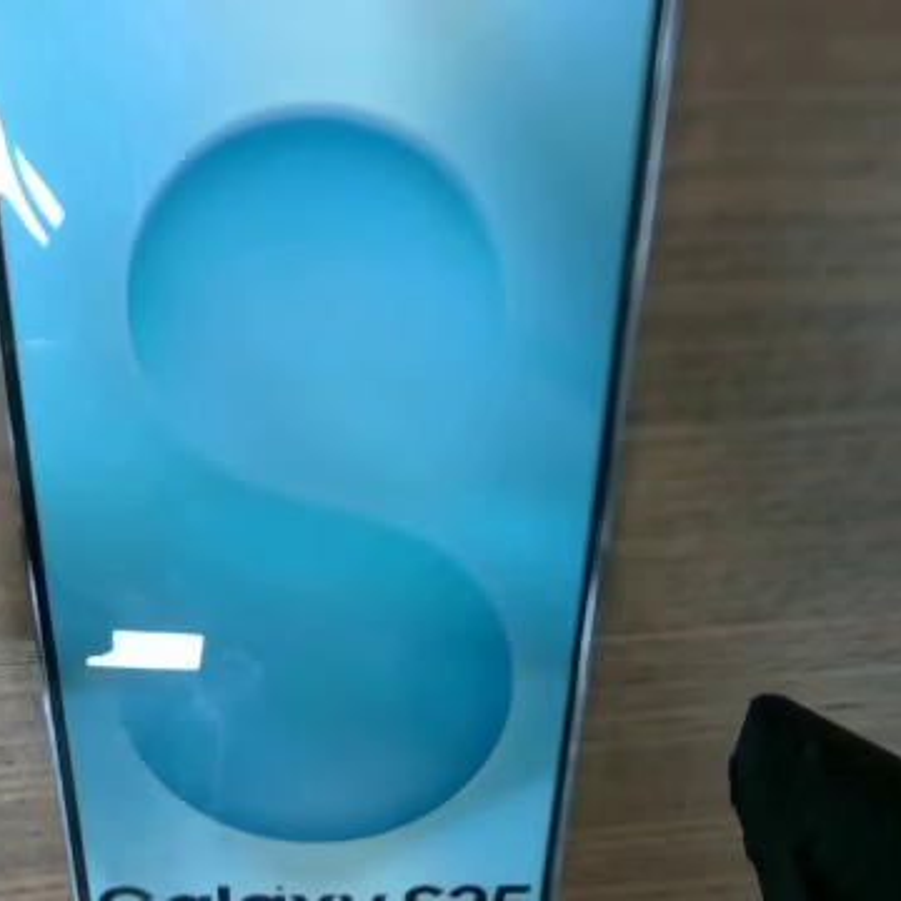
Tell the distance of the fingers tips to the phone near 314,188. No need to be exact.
0.06 metres.
